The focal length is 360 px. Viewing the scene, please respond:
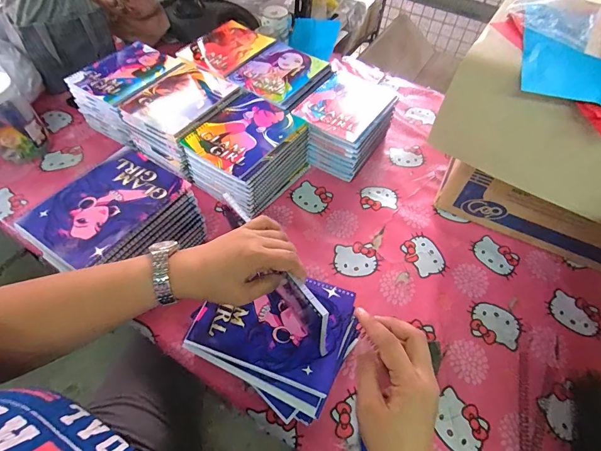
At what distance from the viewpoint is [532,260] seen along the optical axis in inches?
26.31

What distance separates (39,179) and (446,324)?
0.83 meters

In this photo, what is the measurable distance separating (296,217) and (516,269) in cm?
42.0

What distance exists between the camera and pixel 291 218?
27.83 inches

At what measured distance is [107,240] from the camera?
493 mm

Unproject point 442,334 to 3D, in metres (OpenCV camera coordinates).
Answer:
(0.232, 0.177, 0.583)

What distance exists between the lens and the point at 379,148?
2.734ft

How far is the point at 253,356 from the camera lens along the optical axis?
468 mm

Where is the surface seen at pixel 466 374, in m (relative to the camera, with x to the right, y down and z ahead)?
(0.255, 0.229, 0.548)

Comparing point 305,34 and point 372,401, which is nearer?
point 372,401

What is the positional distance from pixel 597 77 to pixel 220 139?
582 mm

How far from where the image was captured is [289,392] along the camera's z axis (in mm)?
453

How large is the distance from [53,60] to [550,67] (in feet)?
3.28

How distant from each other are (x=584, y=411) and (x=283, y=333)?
0.45 metres

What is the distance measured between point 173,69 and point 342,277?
58.1 cm

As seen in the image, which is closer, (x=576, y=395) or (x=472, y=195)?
(x=576, y=395)

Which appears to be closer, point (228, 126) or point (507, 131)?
point (507, 131)

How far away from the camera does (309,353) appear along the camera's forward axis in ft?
1.54

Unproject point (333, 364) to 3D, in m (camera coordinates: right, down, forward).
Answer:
(0.043, 0.181, 0.466)

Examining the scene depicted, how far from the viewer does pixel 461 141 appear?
0.55m

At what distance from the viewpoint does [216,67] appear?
2.649ft

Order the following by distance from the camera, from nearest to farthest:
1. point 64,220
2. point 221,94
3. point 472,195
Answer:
point 64,220 < point 472,195 < point 221,94

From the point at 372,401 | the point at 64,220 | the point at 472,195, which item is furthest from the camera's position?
the point at 472,195
